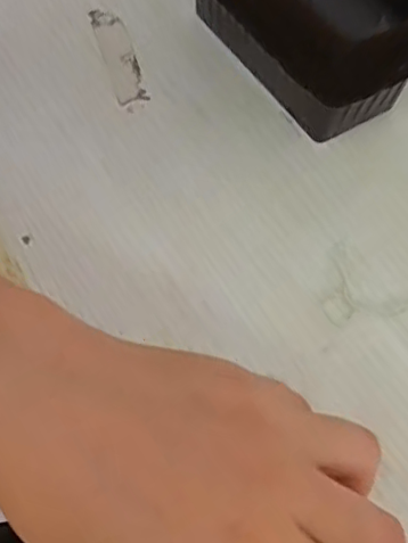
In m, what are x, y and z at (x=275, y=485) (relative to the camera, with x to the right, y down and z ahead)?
(0.018, 0.054, 0.168)

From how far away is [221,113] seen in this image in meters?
0.326

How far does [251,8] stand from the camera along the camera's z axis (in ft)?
1.052

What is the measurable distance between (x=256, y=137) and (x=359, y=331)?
0.108 m

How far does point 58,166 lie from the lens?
0.302 meters

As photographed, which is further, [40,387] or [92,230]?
[92,230]

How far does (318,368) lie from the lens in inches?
10.23

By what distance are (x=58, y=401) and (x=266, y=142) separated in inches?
7.68

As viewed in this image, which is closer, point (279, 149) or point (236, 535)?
point (236, 535)

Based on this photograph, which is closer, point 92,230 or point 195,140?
point 92,230

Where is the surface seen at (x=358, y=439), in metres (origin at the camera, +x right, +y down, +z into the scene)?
(0.045, 0.050, 0.198)

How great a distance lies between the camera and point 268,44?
1.046 ft

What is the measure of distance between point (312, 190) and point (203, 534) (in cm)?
18.6

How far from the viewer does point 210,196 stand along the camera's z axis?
0.303 m

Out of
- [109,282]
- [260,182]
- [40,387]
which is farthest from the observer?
[260,182]

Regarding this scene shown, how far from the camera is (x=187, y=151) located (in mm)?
315

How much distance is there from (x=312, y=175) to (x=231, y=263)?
2.44 inches

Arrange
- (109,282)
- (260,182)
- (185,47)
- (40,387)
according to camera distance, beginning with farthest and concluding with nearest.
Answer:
1. (185,47)
2. (260,182)
3. (109,282)
4. (40,387)

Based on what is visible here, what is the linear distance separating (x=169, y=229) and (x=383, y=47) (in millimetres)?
116

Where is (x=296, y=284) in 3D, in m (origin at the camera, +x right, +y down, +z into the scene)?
(0.039, 0.005, 0.282)

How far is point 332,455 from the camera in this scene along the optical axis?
7.33 inches

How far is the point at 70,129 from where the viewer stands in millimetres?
312

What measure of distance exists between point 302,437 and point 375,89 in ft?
0.587
